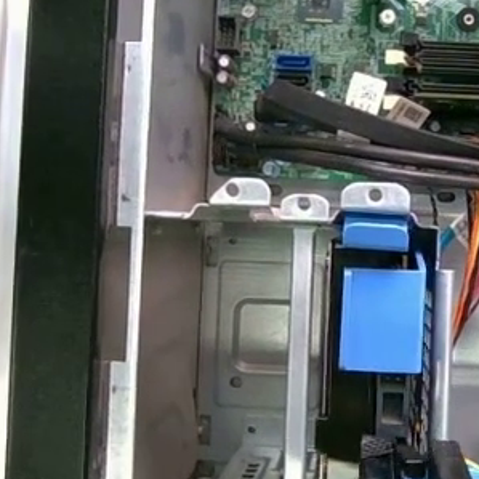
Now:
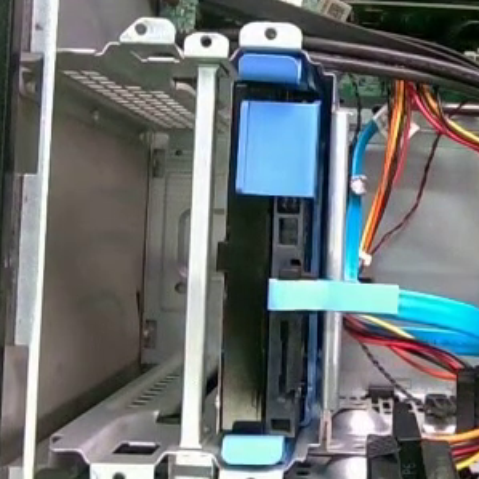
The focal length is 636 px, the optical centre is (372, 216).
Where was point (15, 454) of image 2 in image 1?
out of view
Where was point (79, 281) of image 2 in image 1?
[145, 411]
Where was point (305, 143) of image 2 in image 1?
[411, 315]
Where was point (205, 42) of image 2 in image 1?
[303, 205]
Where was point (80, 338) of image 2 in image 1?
[147, 473]
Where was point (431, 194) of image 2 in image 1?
out of view
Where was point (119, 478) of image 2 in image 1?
out of view
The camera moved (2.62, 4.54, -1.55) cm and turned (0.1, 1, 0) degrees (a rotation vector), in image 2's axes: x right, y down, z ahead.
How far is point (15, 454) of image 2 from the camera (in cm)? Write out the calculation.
In image 1: out of view, so can't triangulate
Estimated depth: about 16.3 cm
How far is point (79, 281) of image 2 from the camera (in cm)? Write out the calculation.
In image 1: (145, 411)
Lens distortion: small
Corrected for the turn = (145, 411) rotated by (-0.1, -1, 0) degrees = (132, 413)
Parallax in y = 413 - 281 = 132 px
Pixels from centre = 413 - 216 = 197 px
Depth = (focal length * move down - pixels from centre * move ahead) / parallax = (636 * 4.54 - 197 * (-1.55)) / 132 = (2887.44 - (-305.35)) / 132 = 3192.79 / 132 = 24.2 cm
